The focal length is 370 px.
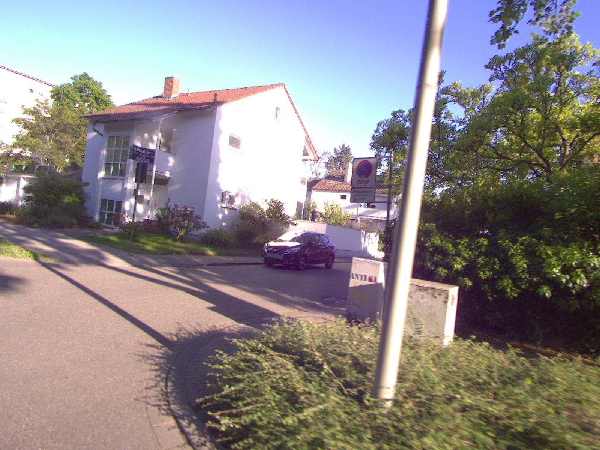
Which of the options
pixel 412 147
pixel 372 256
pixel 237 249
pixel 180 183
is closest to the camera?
pixel 412 147

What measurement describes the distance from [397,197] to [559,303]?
4071mm

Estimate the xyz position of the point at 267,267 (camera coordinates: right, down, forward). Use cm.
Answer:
(-124, 159, 1452)

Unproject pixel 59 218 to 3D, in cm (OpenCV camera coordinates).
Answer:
(-1098, -27, 1767)

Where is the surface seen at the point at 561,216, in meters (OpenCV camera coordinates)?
(4.39, -0.14, 5.96)

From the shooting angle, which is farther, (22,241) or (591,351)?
(22,241)

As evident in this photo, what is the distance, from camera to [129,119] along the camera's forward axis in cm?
1908

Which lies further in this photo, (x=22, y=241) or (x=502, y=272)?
(x=22, y=241)

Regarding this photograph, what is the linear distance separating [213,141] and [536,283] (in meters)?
15.8

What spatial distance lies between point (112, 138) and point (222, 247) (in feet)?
32.6

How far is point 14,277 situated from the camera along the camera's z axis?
7124mm

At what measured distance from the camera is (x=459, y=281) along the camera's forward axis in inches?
241

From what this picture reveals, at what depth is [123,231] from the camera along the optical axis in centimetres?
1601

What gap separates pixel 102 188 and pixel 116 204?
1.58m

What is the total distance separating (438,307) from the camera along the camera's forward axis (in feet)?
12.0

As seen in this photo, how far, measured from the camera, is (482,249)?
6.03 m

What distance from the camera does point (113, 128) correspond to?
67.2ft

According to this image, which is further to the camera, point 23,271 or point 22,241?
point 22,241

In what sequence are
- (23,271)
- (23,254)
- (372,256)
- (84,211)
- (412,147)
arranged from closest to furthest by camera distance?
1. (412,147)
2. (23,271)
3. (23,254)
4. (84,211)
5. (372,256)

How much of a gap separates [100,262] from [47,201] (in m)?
12.5

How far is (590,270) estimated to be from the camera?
5.14 m

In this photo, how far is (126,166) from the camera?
19.4 meters

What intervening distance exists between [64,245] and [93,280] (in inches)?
209
